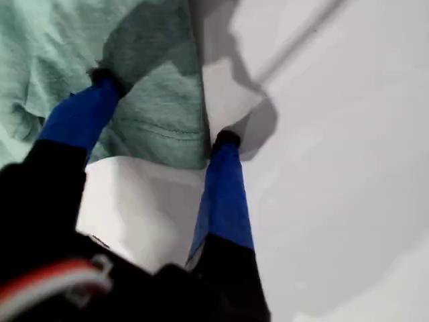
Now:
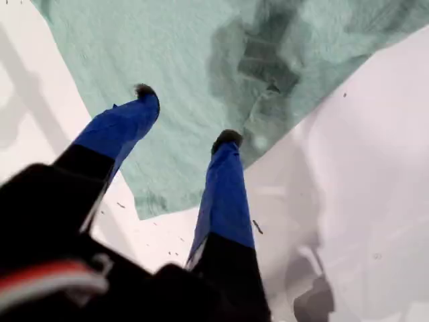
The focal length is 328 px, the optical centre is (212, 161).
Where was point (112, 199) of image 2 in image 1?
out of view
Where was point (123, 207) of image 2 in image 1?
out of view
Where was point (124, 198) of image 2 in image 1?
out of view
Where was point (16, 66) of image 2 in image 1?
out of view
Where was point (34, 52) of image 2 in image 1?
out of view
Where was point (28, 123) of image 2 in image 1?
out of view
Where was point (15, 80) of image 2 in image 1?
out of view
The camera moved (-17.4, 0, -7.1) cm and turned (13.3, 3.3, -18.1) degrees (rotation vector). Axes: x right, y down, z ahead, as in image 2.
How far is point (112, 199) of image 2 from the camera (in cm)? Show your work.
Match in image 1: out of view, so can't triangulate
Estimated depth ≈ 36.9 cm
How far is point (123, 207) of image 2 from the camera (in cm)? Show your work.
Match in image 1: out of view, so can't triangulate
Estimated depth ≈ 36.9 cm
